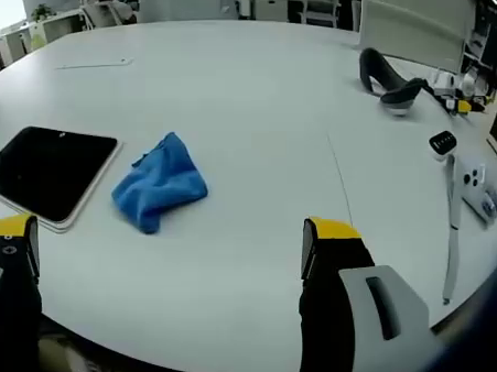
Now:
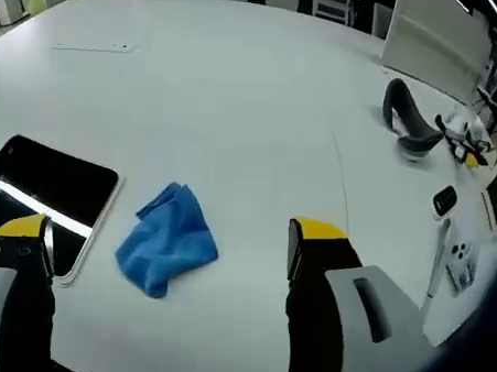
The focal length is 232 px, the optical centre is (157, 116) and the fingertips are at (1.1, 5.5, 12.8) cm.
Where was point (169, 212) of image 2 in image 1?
[161, 156]
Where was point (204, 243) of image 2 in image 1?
[193, 180]
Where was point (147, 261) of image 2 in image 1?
[140, 191]
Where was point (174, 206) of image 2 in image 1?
[165, 150]
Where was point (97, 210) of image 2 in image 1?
[96, 168]
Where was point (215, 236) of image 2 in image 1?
[204, 176]
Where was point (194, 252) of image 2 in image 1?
[184, 183]
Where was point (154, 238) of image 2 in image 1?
[147, 176]
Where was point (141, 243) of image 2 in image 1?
[135, 182]
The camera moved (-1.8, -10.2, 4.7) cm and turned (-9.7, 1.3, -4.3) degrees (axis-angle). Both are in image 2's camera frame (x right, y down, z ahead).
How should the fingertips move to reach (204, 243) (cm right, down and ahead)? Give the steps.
In image 1: (193, 180)
Lens distortion: too large to triangulate
Depth ≈ 21.1 cm
Right of the camera ≈ 4.9 cm
Down from the camera ≈ 13.2 cm
From the fingertips = (right, down, depth) − fingertips = (4.9, 13.2, 21.1) − (1.1, 5.5, 12.8) = (3.8, 7.7, 8.3) cm
Between the fingers? no
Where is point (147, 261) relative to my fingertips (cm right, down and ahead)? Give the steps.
In image 1: (140, 191)
Lens distortion: too large to triangulate
Depth ≈ 19.1 cm
Right of the camera ≈ -1.0 cm
Down from the camera ≈ 13.9 cm
From the fingertips = (right, down, depth) − fingertips = (-1.0, 13.9, 19.1) − (1.1, 5.5, 12.8) = (-2.1, 8.4, 6.3) cm
Between the fingers? no
